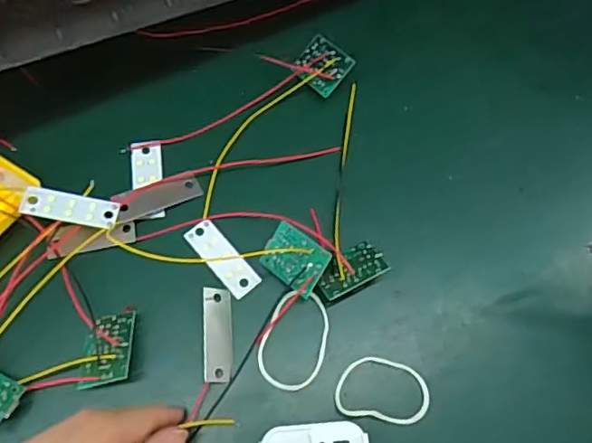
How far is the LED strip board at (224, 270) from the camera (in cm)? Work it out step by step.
Edges: (194, 226), (251, 291)
Actual size ≈ 4.5 cm
Size in the image = √((251 − 194)² + (291 − 226)²) = 86 px
Focal length ≈ 580 px
Depth = focal length × actual size ÷ size in the image = 580 × 4.5 ÷ 86 = 30.3 cm
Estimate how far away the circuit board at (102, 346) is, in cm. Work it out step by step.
Edges: (135, 311), (78, 389)
Actual size ≈ 4.6 cm
Size in the image = √((135 − 78)² + (389 − 311)²) = 97 px
Depth = focal length × actual size ÷ size in the image = 580 × 4.6 ÷ 97 = 27.5 cm
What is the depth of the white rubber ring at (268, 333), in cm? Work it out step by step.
Edges: (313, 292), (277, 389)
Actual size ≈ 5.1 cm
Size in the image = √((313 − 277)² + (389 − 292)²) = 103 px
Depth = focal length × actual size ÷ size in the image = 580 × 5.1 ÷ 103 = 28.7 cm
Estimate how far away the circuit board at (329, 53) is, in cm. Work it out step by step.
Edges: (303, 50), (342, 81)
Actual size ≈ 2.9 cm
Size in the image = √((342 − 303)² + (81 − 50)²) = 50 px
Depth = focal length × actual size ÷ size in the image = 580 × 2.9 ÷ 50 = 33.6 cm
